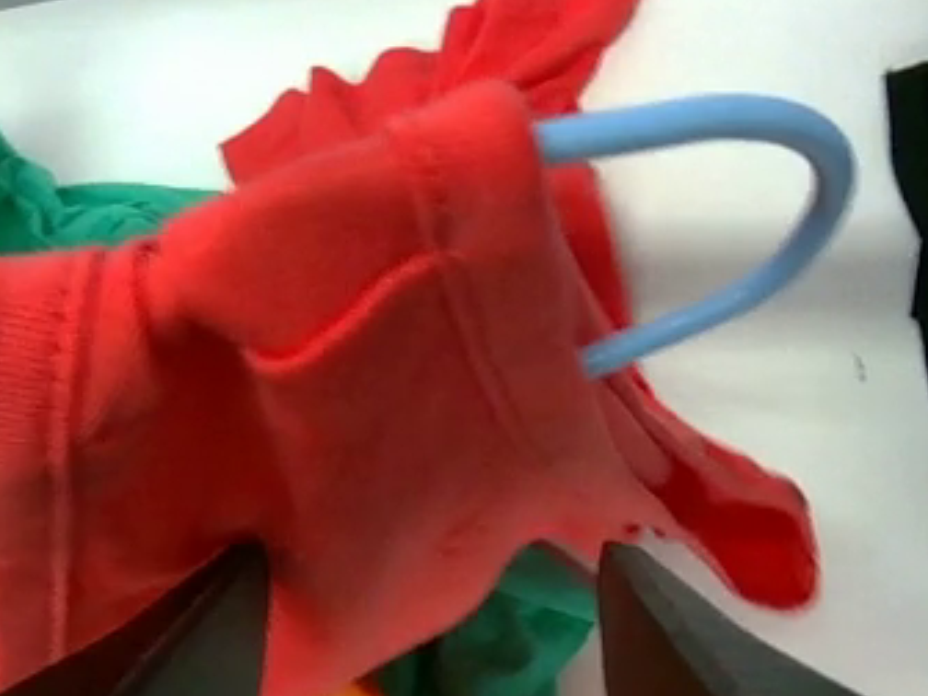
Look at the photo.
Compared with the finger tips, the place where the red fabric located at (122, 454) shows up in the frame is higher.
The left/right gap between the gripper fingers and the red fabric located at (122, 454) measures 3.6 cm to the left.
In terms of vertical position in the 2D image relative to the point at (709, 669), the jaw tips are further up.
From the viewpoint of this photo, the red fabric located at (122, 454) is 12.9 cm away.
